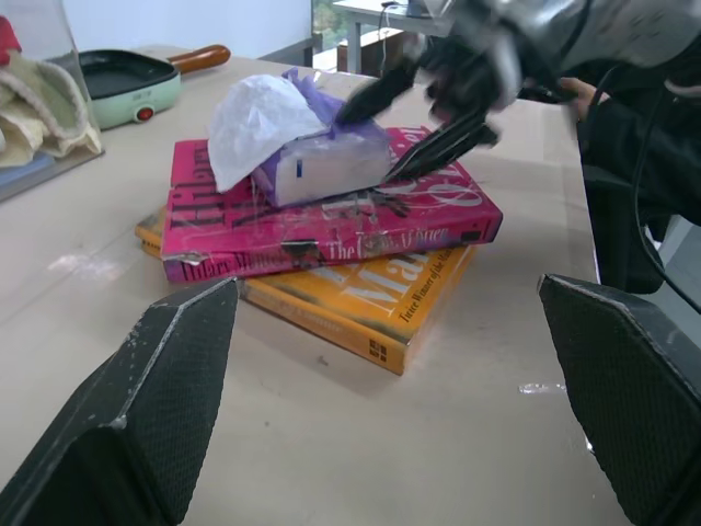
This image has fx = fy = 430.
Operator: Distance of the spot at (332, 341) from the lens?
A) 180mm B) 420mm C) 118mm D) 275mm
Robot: D
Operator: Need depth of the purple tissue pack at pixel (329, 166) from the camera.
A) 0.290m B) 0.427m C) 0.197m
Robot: A
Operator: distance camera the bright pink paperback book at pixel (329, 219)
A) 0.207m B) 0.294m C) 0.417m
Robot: B
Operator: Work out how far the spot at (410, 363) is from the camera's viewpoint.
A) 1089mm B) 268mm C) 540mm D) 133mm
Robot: B
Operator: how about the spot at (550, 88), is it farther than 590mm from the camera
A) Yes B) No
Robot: B
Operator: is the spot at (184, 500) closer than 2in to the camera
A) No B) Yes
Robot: A
